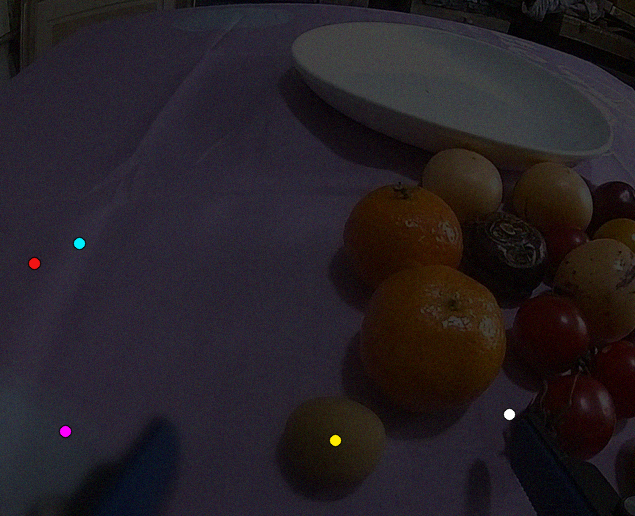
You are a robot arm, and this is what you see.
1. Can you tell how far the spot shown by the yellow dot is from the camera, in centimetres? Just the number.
10.6
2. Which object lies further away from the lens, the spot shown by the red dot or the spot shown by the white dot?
spot shown by the red dot
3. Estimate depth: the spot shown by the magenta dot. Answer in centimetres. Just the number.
11.8
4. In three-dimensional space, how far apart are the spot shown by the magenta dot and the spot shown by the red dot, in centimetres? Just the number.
9.4
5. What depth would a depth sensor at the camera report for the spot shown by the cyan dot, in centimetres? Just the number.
18.1
